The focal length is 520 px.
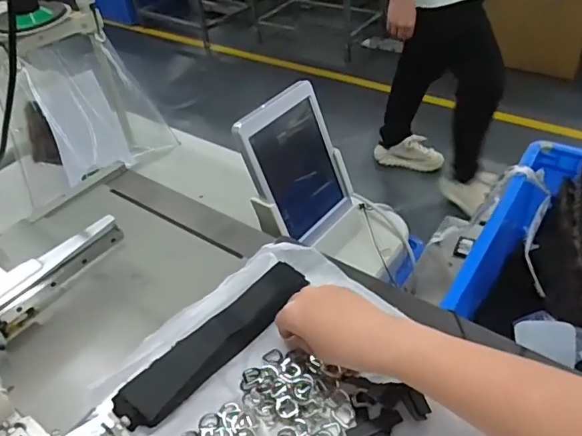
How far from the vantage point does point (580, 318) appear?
0.699 meters

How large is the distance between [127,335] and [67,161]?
17.95 inches

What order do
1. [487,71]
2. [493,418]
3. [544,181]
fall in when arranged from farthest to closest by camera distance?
[487,71], [544,181], [493,418]

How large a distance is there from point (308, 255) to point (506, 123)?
1.678 metres

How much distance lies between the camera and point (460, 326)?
1.689ft

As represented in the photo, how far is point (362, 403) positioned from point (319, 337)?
0.082 m

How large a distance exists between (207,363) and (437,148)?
1.711m

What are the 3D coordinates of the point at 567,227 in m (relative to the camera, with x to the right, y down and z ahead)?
(0.408, 0.013, 0.759)

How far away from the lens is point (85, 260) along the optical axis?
1.886ft

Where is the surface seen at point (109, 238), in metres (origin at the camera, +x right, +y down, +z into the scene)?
(-0.209, 0.023, 0.593)

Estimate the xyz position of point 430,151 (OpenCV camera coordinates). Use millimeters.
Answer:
(555, -263, 2043)

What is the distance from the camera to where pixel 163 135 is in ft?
3.382

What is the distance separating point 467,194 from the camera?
5.750 feet

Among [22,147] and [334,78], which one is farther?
[334,78]

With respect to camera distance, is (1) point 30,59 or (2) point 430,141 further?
(2) point 430,141

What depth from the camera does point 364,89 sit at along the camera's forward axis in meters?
2.138

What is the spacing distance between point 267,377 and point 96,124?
0.630 metres

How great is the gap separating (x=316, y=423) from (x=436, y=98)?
163.9 cm

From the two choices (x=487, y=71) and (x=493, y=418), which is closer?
(x=493, y=418)

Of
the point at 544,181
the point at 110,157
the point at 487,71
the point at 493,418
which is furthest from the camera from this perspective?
the point at 487,71

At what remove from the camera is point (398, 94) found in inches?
79.15

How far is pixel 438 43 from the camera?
1.710 meters

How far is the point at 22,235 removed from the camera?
27.51 inches
